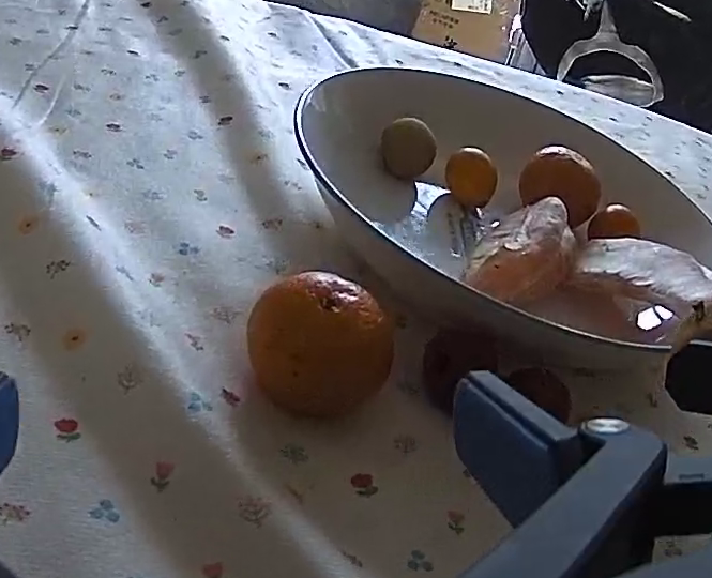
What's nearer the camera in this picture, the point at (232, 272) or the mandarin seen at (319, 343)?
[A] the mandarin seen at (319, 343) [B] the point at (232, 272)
A

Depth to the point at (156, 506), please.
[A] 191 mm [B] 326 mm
A

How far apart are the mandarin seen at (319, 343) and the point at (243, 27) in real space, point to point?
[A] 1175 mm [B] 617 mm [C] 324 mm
C

